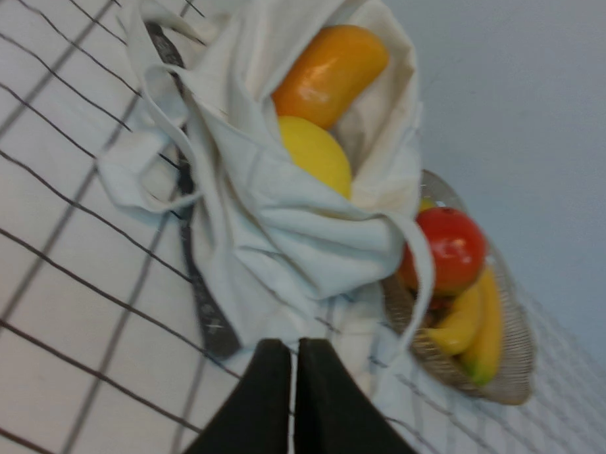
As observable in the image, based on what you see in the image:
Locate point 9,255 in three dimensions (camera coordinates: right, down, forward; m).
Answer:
(-0.127, 0.012, 0.254)

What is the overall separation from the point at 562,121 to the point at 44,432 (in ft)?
1.812

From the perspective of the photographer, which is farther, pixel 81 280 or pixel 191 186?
pixel 191 186

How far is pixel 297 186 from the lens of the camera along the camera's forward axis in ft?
1.107

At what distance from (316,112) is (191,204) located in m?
0.123

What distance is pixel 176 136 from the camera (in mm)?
348

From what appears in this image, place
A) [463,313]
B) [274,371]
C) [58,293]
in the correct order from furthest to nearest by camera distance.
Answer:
[463,313]
[58,293]
[274,371]

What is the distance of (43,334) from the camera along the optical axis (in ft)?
0.808

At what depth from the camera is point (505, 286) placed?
632mm

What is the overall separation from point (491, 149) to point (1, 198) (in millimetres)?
502

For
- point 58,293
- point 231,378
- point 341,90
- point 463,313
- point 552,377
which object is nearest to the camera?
point 58,293

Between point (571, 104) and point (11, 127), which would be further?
point (571, 104)

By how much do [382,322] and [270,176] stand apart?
6.63 inches

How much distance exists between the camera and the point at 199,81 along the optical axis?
1.171ft

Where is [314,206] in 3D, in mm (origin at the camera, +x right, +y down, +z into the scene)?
(7, -12, 348)

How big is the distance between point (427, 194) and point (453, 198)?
1.47 inches

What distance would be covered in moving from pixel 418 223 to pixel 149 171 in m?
0.236

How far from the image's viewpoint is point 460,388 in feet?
1.610

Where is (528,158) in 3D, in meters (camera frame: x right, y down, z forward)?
(0.238, -0.073, 0.638)

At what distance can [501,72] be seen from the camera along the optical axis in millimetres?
573

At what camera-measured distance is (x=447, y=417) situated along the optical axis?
1.543ft

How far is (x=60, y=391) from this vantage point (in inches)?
9.39

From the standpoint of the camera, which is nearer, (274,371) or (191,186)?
(274,371)
